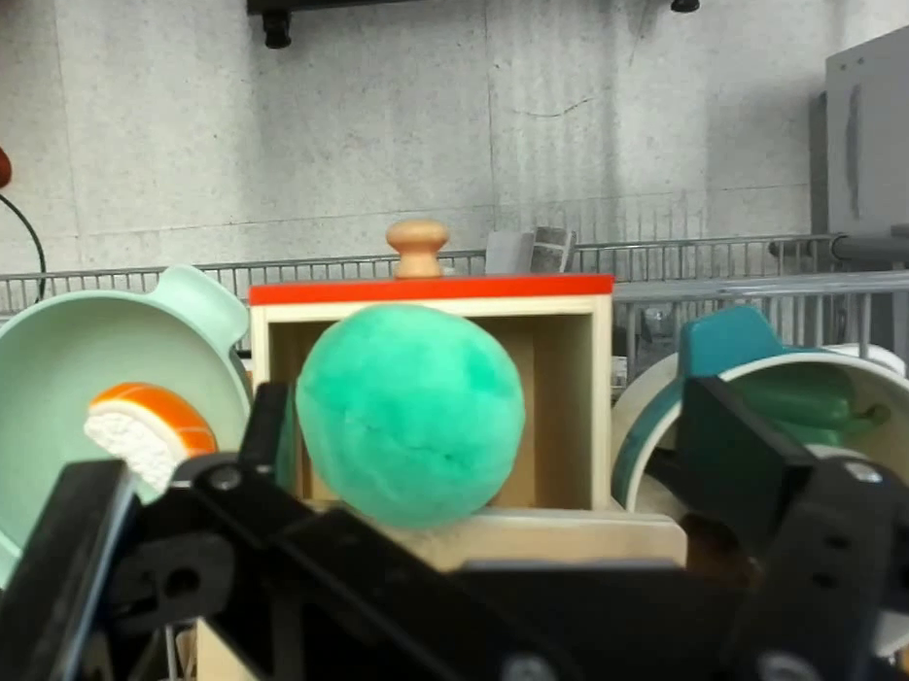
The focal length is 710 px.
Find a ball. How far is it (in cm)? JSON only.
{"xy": [411, 405], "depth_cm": 18.2}
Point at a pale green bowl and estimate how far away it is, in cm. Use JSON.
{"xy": [95, 339], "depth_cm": 30.2}
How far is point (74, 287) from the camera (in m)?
1.026
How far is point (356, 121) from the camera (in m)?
0.992
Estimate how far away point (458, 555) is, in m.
0.217
